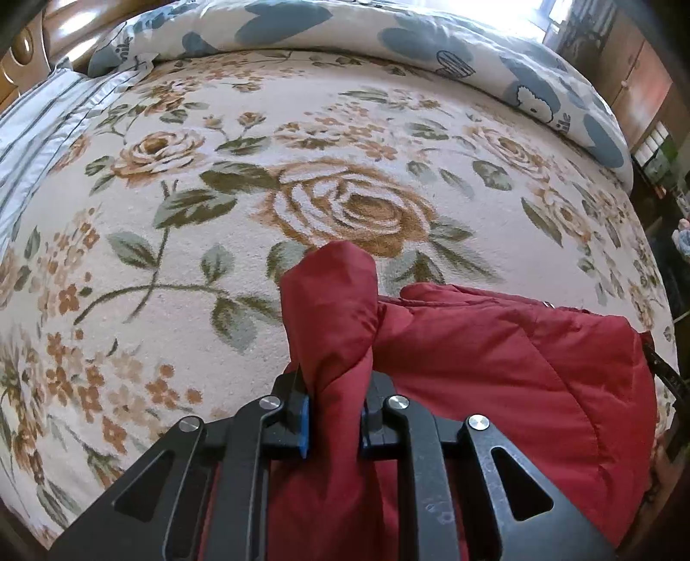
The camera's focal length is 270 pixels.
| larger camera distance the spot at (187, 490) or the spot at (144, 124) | The spot at (144, 124). |
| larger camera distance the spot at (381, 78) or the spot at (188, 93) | The spot at (381, 78). |
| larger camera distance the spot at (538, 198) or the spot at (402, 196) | The spot at (538, 198). |
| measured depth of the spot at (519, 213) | 27.7 cm. |
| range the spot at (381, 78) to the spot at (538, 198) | 36.4 cm. |
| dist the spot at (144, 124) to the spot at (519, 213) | 56.6 cm. |
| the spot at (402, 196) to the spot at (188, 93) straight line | 41.5 cm. |
